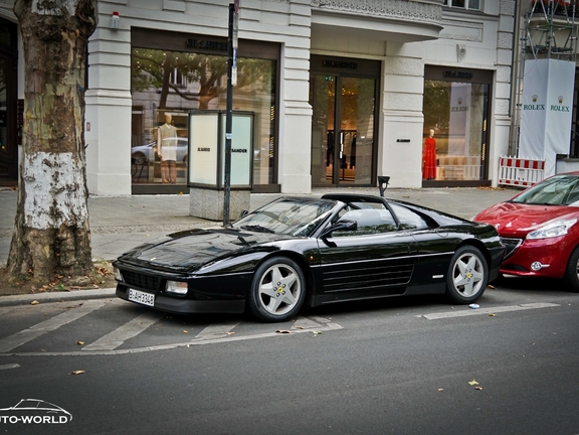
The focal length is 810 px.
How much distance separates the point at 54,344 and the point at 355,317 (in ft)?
10.2

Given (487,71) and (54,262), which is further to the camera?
(487,71)

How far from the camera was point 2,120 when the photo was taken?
20592 millimetres

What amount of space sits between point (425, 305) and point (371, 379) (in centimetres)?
331

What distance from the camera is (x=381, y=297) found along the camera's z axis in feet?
28.9

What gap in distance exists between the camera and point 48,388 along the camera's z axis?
577 cm

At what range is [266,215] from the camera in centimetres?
925

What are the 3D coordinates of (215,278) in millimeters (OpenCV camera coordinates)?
(-697, 574, 7662)

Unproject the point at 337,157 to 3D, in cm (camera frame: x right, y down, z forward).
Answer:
(147, -185, 2501)

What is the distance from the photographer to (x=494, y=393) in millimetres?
5935

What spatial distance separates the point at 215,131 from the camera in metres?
15.8

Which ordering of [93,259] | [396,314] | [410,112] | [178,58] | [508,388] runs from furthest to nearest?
[410,112] → [178,58] → [93,259] → [396,314] → [508,388]

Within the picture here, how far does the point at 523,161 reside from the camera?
26.1 m

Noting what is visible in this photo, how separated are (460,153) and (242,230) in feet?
64.6

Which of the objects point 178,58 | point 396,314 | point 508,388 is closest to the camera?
point 508,388

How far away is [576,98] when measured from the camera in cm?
3032

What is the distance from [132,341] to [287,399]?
2120 millimetres

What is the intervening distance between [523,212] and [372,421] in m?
6.58

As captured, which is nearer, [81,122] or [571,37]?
[81,122]

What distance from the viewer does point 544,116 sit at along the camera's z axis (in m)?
25.9

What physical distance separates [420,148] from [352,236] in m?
17.6

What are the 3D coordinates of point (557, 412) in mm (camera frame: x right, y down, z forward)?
(1834, 1332, 5532)

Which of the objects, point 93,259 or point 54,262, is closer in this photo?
point 54,262
